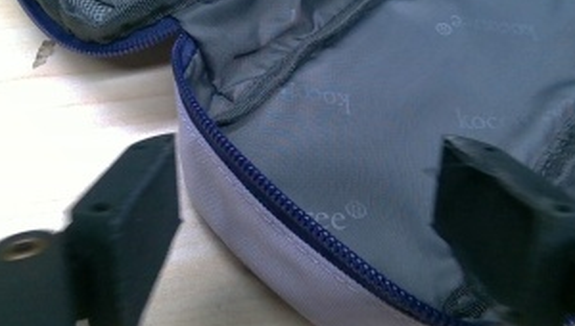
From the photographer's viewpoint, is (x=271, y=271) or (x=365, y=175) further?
(x=365, y=175)

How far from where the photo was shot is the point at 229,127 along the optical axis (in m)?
0.14

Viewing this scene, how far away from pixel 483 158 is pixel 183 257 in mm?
91

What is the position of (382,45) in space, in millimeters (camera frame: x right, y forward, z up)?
(39, 172, 49)

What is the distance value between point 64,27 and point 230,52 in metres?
0.06

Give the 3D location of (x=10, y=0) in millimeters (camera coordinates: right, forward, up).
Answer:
(-116, 166, 68)

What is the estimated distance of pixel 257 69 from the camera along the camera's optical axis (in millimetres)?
153

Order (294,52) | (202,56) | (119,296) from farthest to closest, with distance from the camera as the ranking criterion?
(294,52) → (202,56) → (119,296)

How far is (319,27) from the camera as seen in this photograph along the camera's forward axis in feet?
0.56

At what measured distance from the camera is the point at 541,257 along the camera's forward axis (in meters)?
0.07

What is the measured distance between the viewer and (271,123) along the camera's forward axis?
144 millimetres

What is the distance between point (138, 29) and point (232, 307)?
3.70 inches

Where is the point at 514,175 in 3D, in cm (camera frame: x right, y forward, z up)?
(4.3, 8.0, -0.2)

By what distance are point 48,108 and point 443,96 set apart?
5.91 inches

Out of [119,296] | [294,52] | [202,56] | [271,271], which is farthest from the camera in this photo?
[294,52]

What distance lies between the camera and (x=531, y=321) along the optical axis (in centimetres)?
7.2

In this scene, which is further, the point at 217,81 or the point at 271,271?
the point at 217,81

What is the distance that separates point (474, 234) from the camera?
3.40 inches

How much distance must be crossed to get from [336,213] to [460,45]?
10.1cm

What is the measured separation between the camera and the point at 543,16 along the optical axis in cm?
19.0

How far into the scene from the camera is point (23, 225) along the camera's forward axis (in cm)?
13.1

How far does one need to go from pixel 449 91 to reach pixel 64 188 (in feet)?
0.48
